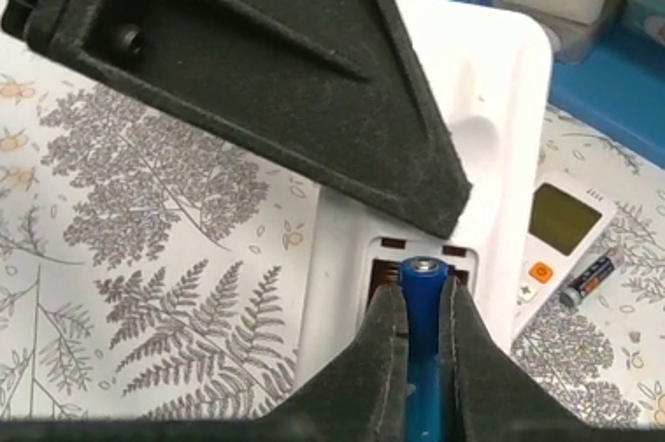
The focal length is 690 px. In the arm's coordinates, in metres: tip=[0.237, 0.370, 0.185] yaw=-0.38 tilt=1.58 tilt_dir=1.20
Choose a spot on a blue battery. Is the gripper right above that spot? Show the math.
Blue battery: at (423, 276)
Going straight down, the gripper lands at: (427, 303)
Error right in the picture: about -0.001 m
Error up in the picture: about -0.002 m
Picture right, in the arm's axes = (cos(yaw), sin(yaw)) = (cos(-0.38), sin(-0.38)) = (0.929, -0.371)
Picture up, in the arm's axes = (-sin(yaw), cos(yaw)) = (0.371, 0.929)
Move = error right * picture right + error up * picture up = -0.001 * (0.929, -0.371) + (-0.002) * (0.371, 0.929) = (-0.002, -0.001) m
Goal = tip + move = (0.237, 0.370) + (-0.002, -0.001) = (0.235, 0.369) m
Length of the move = sqrt((-0.002)^2 + (-0.001)^2) = 0.002 m
Lined up (within 0.02 m)? 0.002 < 0.02, so yes
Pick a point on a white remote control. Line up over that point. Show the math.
White remote control: at (571, 214)
Going straight down, the gripper lands at: (427, 303)
Error right in the picture: about 0.078 m
Error up in the picture: about 0.150 m
Picture right, in the arm's axes = (cos(yaw), sin(yaw)) = (cos(-0.38), sin(-0.38)) = (0.929, -0.371)
Picture up, in the arm's axes = (-sin(yaw), cos(yaw)) = (0.371, 0.929)
Move = error right * picture right + error up * picture up = 0.078 * (0.929, -0.371) + 0.150 * (0.371, 0.929) = (0.128, 0.110) m
Goal = tip + move = (0.237, 0.370) + (0.128, 0.110) = (0.365, 0.480) m
Length of the move = sqrt(0.128^2 + 0.110^2) = 0.169 m
Already lined up (within 0.02 m)? 0.169 >= 0.02, so no
